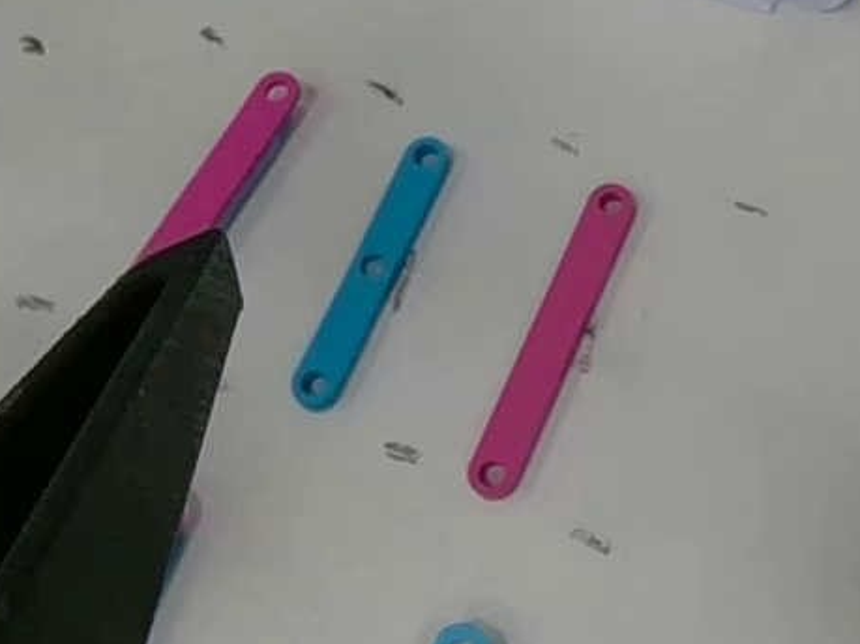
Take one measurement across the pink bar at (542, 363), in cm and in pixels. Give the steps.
Real span ~ 13.0 cm
Opposite edges: (484, 497), (621, 187)
Apparent span = sqrt((621 - 484)**2 + (497 - 187)**2) = 339 px
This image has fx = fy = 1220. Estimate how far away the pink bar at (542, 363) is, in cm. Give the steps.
Distance from the camera = focal length * real span / apparent span = 1220 * 13.0 / 339 = 46.8 cm
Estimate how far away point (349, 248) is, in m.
0.480
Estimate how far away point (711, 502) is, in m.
0.419
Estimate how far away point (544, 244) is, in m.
0.469
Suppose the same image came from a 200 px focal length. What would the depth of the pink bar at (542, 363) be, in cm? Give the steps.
Distance from the camera = focal length * real span / apparent span = 200 * 13.0 / 339 = 7.7 cm
